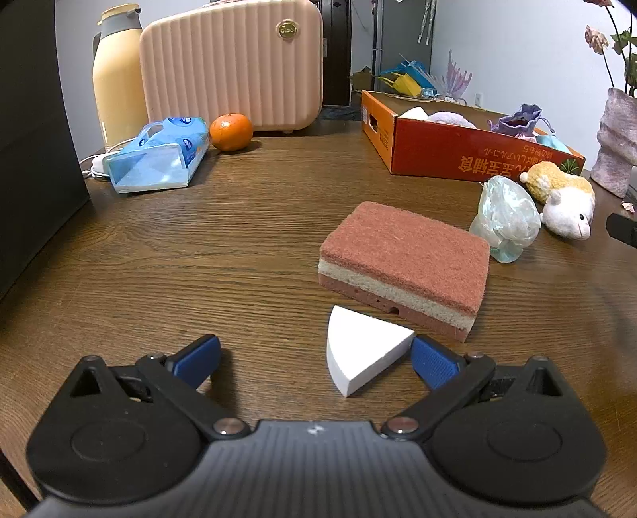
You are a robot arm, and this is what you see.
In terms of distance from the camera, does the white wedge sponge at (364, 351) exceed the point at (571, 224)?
no
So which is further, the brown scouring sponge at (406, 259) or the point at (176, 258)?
point at (176, 258)
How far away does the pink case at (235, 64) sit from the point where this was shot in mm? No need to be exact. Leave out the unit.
364
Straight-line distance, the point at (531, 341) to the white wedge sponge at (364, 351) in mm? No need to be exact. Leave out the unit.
121
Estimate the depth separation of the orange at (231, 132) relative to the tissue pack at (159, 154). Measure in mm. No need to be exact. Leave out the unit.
91
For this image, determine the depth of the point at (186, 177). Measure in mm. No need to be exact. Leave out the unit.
302
